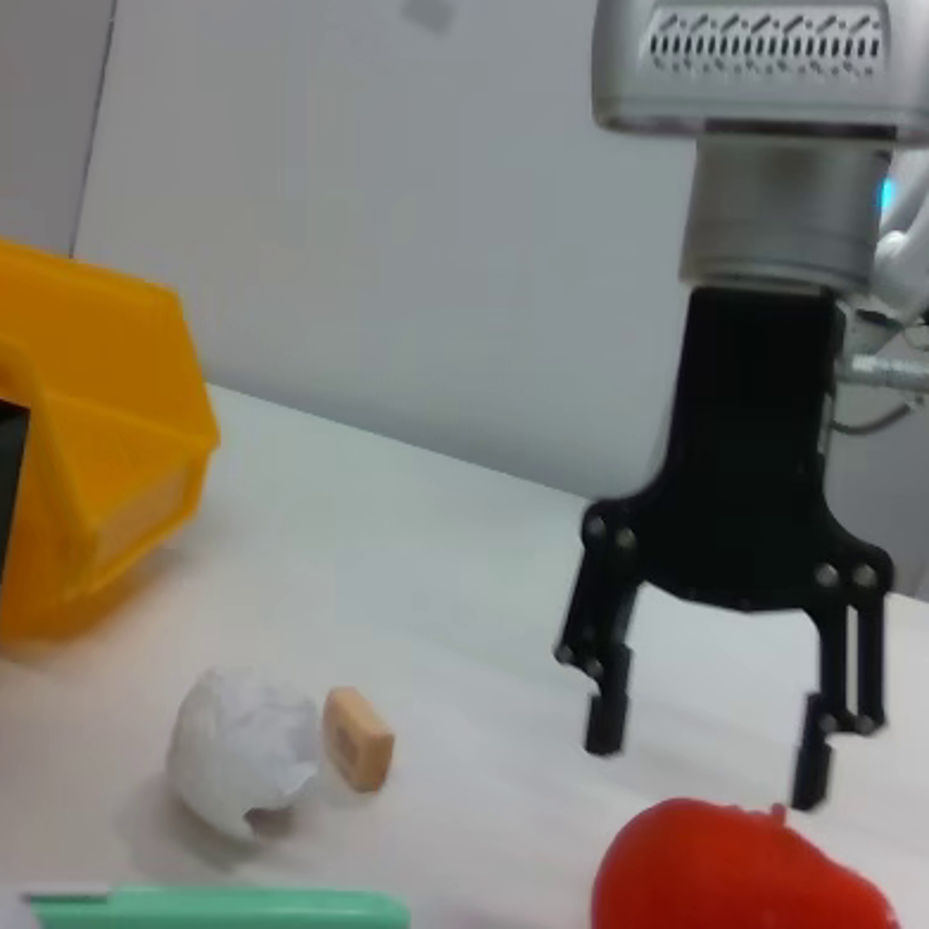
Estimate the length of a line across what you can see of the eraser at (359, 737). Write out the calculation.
Real span ≈ 3.3 cm
Endpoints: (359, 694), (359, 792)
Apparent span = 792 - 694 = 98 px
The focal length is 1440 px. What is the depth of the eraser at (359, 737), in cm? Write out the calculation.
Distance from the camera = focal length × real span / apparent span = 1440 × 3.3 / 98 = 48.5 cm
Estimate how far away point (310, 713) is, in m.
0.47
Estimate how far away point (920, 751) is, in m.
0.64
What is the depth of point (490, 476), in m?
0.89
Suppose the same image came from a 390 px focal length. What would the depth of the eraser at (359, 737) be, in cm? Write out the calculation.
Distance from the camera = focal length × real span / apparent span = 390 × 3.3 / 98 = 13.1 cm
